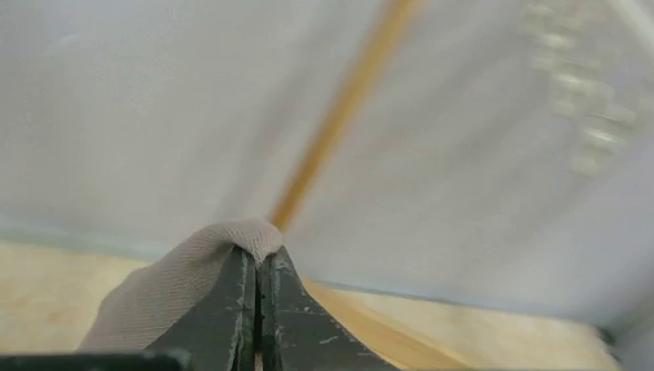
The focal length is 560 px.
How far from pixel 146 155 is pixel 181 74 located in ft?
0.348

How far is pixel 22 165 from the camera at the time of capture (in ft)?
1.847

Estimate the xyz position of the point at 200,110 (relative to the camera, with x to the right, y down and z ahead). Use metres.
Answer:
(-0.132, -0.077, 0.568)

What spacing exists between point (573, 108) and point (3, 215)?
661 mm

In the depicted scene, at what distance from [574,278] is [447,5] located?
539 millimetres

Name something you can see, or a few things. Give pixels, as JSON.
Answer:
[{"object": "grey-brown sock", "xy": [159, 287]}]

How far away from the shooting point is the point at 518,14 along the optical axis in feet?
1.866

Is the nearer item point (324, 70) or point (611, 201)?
point (324, 70)

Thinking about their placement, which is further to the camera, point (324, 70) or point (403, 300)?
point (403, 300)

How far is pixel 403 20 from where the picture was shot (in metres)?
0.393

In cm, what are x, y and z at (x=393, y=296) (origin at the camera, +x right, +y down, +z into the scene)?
(9.1, 15.9, 81.9)

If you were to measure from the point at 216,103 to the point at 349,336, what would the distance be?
504 mm

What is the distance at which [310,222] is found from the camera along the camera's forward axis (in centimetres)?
71.0

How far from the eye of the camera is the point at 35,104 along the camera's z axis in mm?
521

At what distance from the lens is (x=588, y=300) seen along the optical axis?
0.952 m

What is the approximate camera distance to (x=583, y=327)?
96.9cm

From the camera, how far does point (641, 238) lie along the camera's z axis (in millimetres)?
861

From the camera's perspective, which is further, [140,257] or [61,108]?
[140,257]
